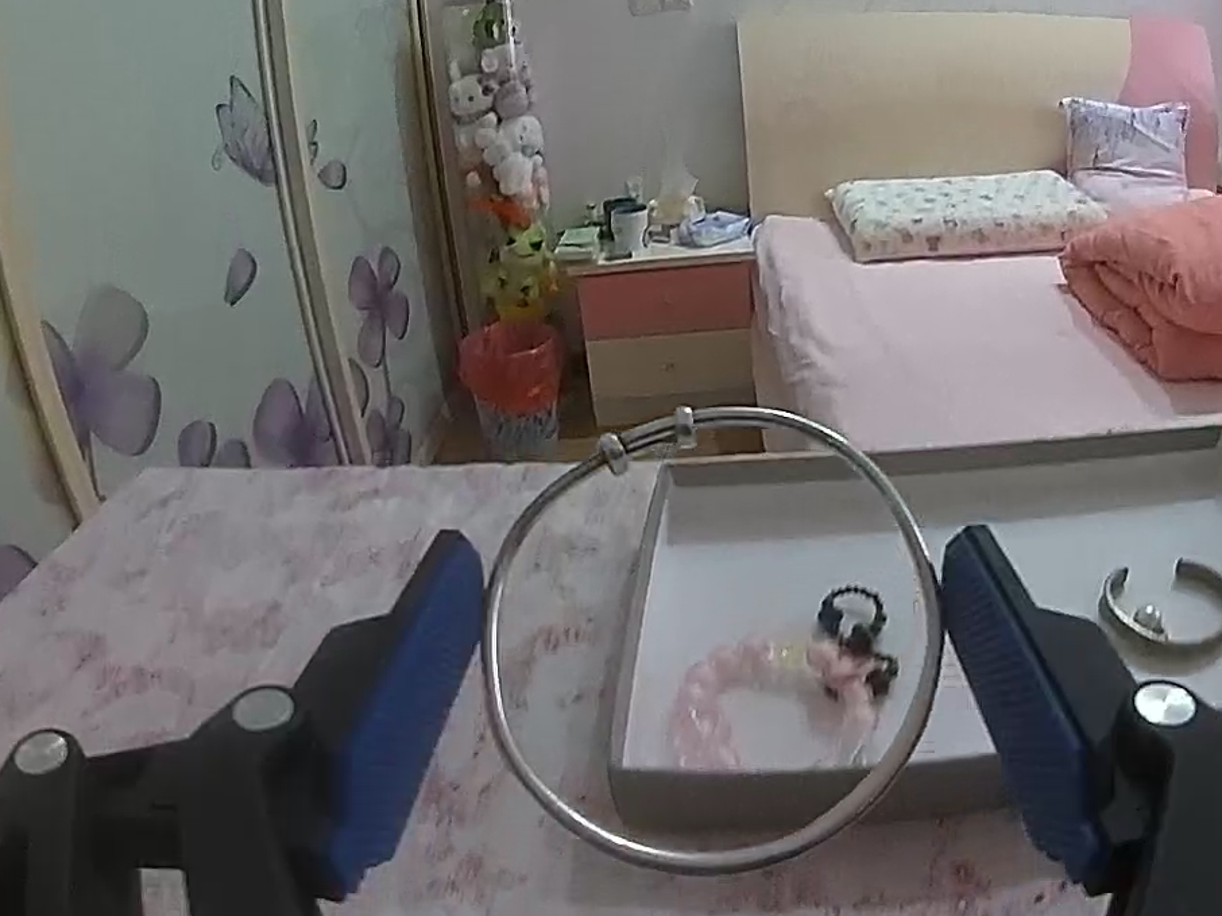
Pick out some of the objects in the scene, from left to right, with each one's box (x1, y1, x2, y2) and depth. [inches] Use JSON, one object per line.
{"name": "red trash bin", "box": [457, 321, 562, 460], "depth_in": 79.5}
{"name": "pink nightstand", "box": [569, 239, 755, 428], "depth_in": 82.8}
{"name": "white patterned pillow", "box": [828, 170, 1106, 262], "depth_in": 75.0}
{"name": "white patterned pillow", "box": [1060, 97, 1190, 188], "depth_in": 83.3}

